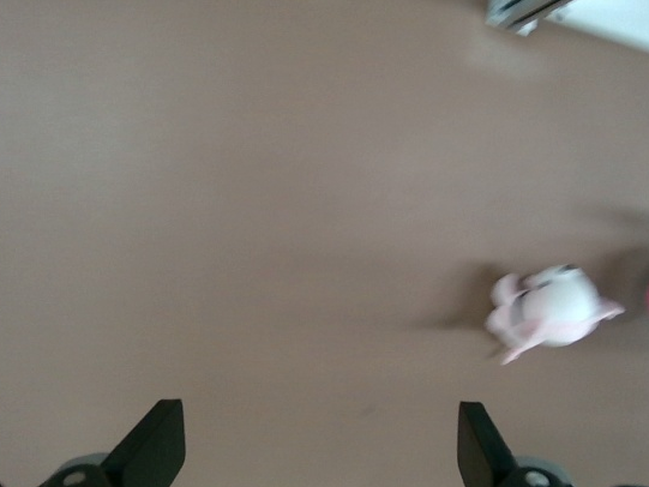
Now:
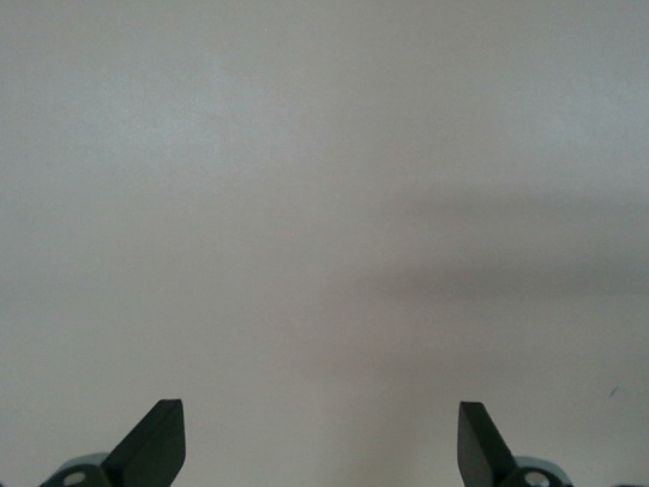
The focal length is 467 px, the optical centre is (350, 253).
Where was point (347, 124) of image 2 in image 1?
[139, 144]
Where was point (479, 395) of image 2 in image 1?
[245, 410]
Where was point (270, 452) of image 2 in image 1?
[17, 465]
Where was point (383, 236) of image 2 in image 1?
[164, 253]
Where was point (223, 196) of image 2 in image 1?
out of view
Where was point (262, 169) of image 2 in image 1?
[46, 173]
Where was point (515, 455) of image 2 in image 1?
on the gripper
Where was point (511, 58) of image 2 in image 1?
[295, 114]
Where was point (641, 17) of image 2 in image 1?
[400, 103]
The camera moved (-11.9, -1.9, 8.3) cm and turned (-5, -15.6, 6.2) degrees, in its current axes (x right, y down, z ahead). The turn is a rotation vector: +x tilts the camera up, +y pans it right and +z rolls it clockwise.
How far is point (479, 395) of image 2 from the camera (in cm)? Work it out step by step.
Match in image 1: (245, 410)
Lens distortion: small
With the camera's turn undone = (245, 410) rotated by (5, 15.6, -6.2) degrees = (389, 366)
Parallax in x = 389 - 479 = -90 px
Pixels from centre = 389 - 350 = 39 px
Depth = (focal length × move right - pixels from centre × move ahead) / parallax = (467 × (-11.9) - 39 × 8.3) / (-90) = (-5557.3 - 323.7) / (-90) = -5881 / (-90) = 65.3 cm
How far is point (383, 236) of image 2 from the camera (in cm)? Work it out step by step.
Match in image 1: (164, 253)
Lens distortion: small
With the camera's turn undone = (164, 253) rotated by (5, 15.6, -6.2) degrees = (298, 226)
Parallax in x = 298 - 383 = -85 px
Pixels from centre = 298 - 350 = -52 px
Depth = (focal length × move right - pixels from centre × move ahead) / parallax = (467 × (-11.9) - (-52) × 8.3) / (-85) = (-5557.3 - (-431.6)) / (-85) = -5125.7 / (-85) = 60.3 cm
